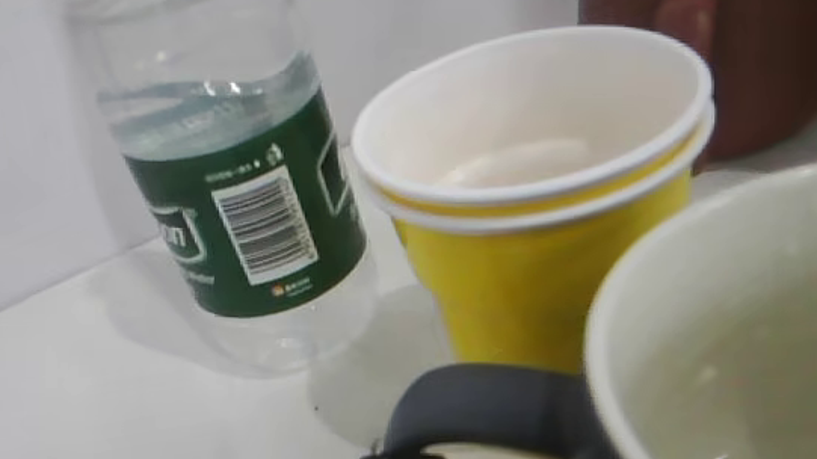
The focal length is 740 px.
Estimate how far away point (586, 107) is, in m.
0.17
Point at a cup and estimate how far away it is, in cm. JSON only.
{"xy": [520, 159], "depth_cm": 18.5}
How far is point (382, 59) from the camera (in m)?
0.35
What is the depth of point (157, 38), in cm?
17.4
